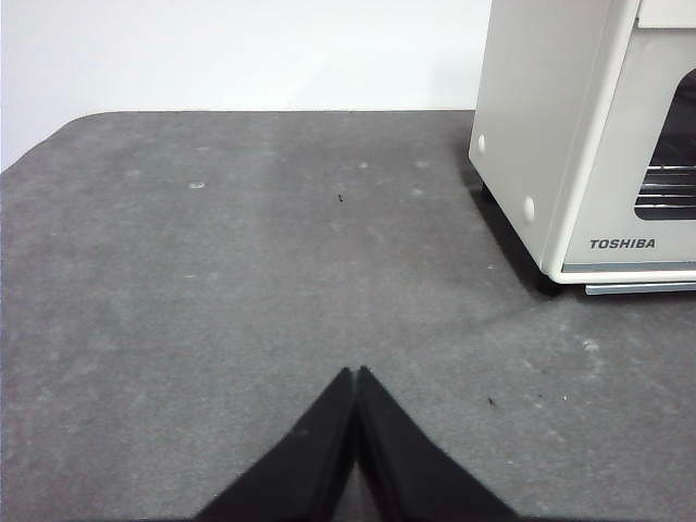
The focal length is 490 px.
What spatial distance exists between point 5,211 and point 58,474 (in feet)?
1.01

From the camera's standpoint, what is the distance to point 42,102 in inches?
25.94

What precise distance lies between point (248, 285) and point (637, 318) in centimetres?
26.6

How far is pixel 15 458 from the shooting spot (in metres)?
0.23

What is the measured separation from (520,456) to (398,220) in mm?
240

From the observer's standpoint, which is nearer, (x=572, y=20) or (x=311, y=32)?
(x=572, y=20)

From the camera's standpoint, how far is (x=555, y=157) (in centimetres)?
29.8

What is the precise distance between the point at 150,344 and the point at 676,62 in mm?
324

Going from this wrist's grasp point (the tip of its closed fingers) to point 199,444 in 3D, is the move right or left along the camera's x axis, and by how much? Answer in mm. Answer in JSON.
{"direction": "left", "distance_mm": 78}

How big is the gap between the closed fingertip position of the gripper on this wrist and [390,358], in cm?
17.5

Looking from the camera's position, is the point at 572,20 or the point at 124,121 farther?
the point at 124,121

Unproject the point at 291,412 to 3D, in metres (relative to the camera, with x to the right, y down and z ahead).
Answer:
(-0.034, 0.079, 0.260)

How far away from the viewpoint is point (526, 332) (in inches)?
12.44

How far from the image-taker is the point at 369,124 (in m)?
0.66

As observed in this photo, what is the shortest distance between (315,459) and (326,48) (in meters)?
0.65

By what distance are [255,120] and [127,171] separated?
0.20 m

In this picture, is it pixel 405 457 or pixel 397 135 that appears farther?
pixel 397 135

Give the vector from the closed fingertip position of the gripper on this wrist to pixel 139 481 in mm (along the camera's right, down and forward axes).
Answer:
(-100, 71, 103)

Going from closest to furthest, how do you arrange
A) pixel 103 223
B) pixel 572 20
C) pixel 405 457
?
pixel 405 457
pixel 572 20
pixel 103 223

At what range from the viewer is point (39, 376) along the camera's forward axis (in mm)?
278

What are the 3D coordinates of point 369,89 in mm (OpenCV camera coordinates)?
(18, -239, 687)

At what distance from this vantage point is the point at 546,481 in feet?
0.76

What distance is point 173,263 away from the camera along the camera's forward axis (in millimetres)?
374

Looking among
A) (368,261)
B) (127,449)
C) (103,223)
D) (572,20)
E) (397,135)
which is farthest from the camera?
(397,135)

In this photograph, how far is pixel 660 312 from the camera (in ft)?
1.10

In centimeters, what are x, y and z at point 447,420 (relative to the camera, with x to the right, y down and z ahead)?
(4.7, 8.3, 25.7)

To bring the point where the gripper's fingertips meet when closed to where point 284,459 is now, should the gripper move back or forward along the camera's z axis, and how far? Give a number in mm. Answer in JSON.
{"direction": "back", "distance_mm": 42}
